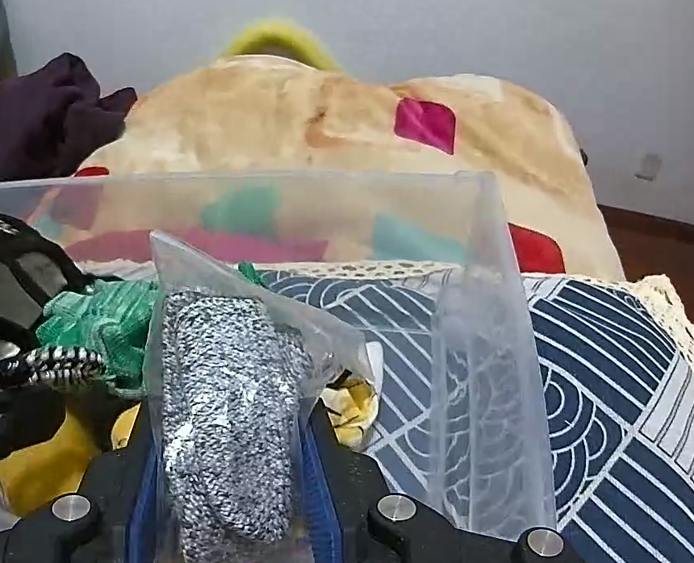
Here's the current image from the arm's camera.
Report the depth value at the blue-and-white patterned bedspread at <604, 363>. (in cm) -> 20.0
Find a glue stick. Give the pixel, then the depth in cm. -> Not visible.
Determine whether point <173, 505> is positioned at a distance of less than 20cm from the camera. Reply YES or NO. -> YES.
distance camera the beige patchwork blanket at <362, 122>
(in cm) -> 64.0
